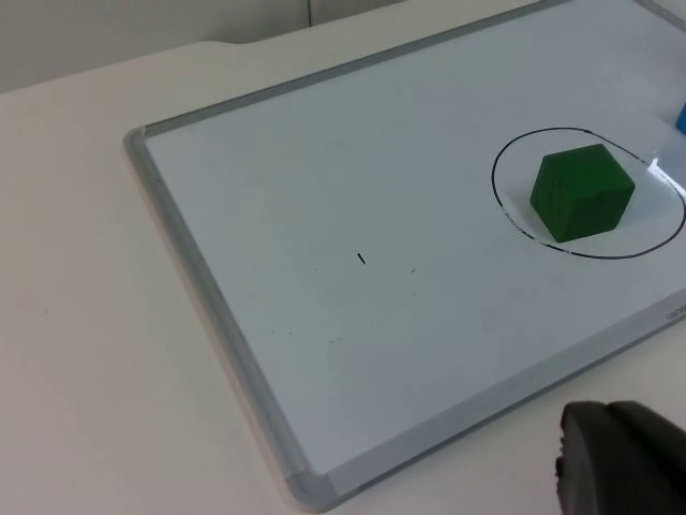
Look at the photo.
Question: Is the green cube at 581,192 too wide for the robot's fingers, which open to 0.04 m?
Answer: Yes

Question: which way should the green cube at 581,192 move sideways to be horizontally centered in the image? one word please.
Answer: Left

